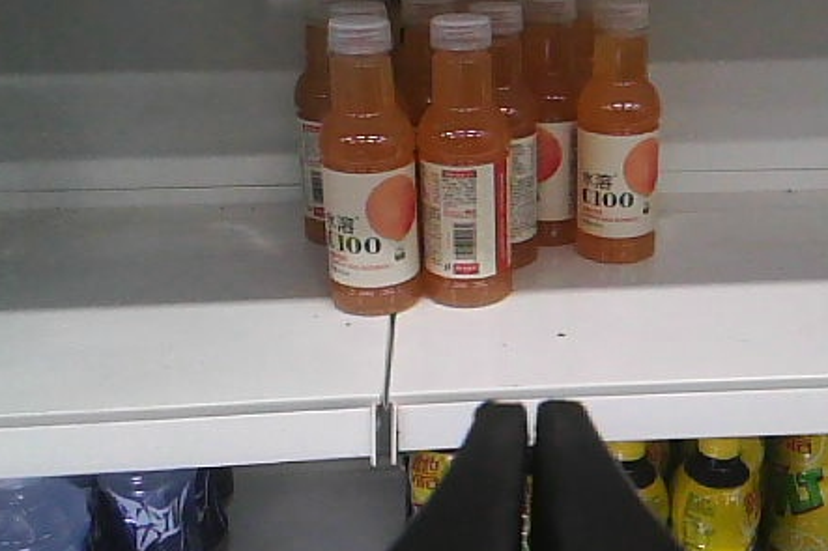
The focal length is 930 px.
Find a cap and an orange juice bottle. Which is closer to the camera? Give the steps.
Cap: pixel (460, 32), depth ~ 59.4 cm
Orange juice bottle: pixel (617, 103), depth ~ 68.5 cm
Comparison: 59.4 < 68.5
Closer to the camera: cap
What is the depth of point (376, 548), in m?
0.859
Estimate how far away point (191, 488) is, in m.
0.754
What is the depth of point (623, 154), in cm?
68.9
